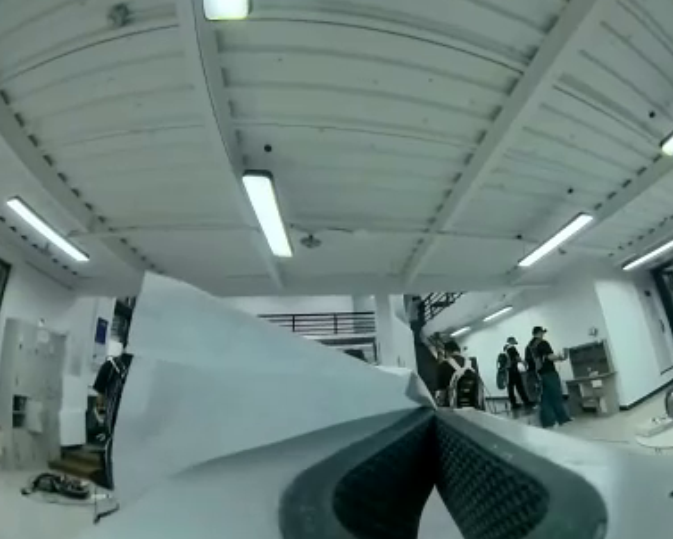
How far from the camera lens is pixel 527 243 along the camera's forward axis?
3095 millimetres

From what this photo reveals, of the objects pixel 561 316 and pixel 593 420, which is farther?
pixel 561 316

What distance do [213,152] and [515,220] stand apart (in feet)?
10.095

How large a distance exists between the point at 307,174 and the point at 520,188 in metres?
1.993

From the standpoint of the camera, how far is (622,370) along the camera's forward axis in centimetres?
254.8

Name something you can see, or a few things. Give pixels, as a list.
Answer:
- paper (216, 373)

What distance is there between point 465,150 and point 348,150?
2.988 feet

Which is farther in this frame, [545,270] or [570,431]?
[545,270]

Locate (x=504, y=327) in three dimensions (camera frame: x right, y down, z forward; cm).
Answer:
(333.5, 120.1, 466.6)

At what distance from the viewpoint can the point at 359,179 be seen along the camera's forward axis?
230.5 cm

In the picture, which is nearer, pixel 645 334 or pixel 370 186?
pixel 370 186

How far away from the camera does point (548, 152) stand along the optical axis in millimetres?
1714

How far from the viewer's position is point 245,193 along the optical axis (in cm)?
221.4

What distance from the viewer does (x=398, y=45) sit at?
125.6 cm

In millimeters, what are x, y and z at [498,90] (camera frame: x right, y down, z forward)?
(963, -1210, 1362)

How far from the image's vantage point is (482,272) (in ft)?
13.284

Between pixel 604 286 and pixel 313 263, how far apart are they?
16.154ft

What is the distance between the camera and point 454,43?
3.861 ft
